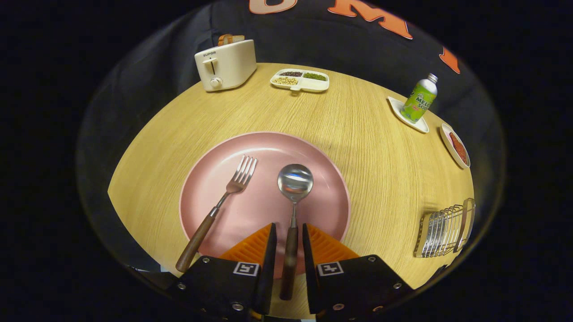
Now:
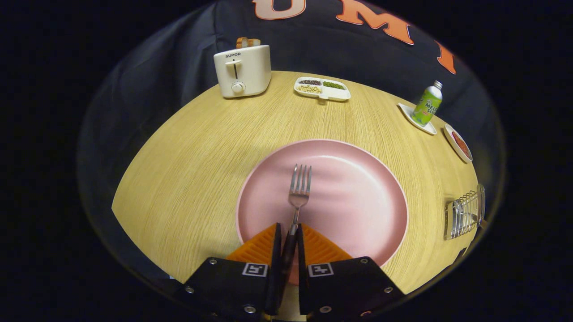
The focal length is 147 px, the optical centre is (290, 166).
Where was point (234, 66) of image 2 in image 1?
[211, 63]
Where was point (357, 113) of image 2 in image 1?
[330, 104]
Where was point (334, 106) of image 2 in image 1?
[307, 97]
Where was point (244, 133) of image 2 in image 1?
[211, 126]
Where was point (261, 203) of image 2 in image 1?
[205, 188]
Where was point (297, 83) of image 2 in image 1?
[276, 75]
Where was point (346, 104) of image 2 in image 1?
[322, 95]
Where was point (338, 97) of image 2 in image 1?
[312, 88]
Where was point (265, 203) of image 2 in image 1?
[208, 188]
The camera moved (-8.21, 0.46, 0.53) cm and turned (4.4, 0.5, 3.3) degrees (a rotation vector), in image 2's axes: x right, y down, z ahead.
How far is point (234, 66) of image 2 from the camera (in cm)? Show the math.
Match in image 1: (211, 63)
Lens distortion: too large to triangulate
Depth by eye: about 24.4 cm
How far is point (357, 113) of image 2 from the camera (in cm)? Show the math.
Match in image 1: (330, 104)
Lens distortion: too large to triangulate
Depth by eye: about 31.4 cm
